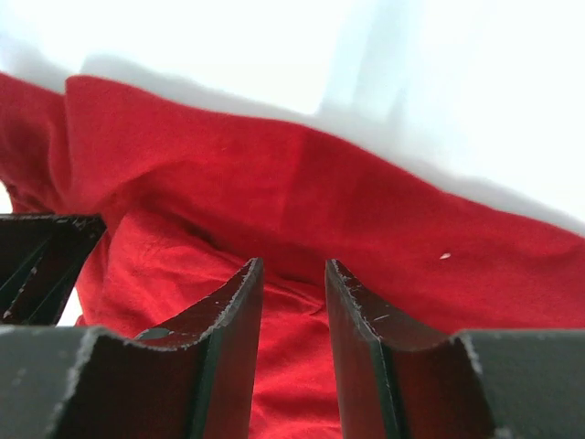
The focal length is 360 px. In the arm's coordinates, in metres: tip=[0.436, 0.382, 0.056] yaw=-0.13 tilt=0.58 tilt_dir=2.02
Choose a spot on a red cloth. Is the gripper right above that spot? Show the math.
Red cloth: pixel (197, 191)
Where the gripper would land: (310, 239)
Gap right in the picture ≈ -0.054 m
Gap up in the picture ≈ 0.021 m
Picture right, in the arm's axes = (cos(yaw), sin(yaw)) = (cos(-0.13), sin(-0.13)) = (0.992, -0.130)
Picture up, in the arm's axes = (-sin(yaw), cos(yaw)) = (0.130, 0.992)
Move = gap right × picture right + gap up × picture up = -0.054 × (0.992, -0.130) + 0.021 × (0.130, 0.992) = (-0.051, 0.028) m
Goal = tip + move = (0.436, 0.382) + (-0.051, 0.028) = (0.385, 0.410) m
Distance to move = √((-0.051)² + 0.028²) = 0.058 m
Lined up (within 0.02 m)? 0.058 ≥ 0.02, so no
